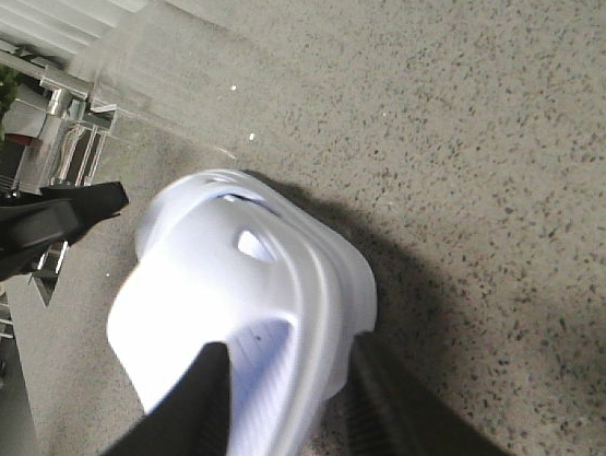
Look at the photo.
* **camera range gap the spot at (x=52, y=366) over the spot at (x=471, y=266):** 0.483 m
* **the spot at (x=163, y=367) camera depth:** 0.213 m
* **the spot at (x=561, y=222) observed depth:** 0.193 m
* **distance camera to the spot at (x=520, y=30):** 0.235 m
* **sensor-to-spot at (x=354, y=194) distance:** 0.293 m
* **lens-to-spot at (x=55, y=444) distance:** 0.592 m
* **the spot at (x=52, y=366) distance from the spot at (x=354, y=194):** 0.578 m
* **direct distance the spot at (x=163, y=367)–the spot at (x=471, y=266):** 0.130 m
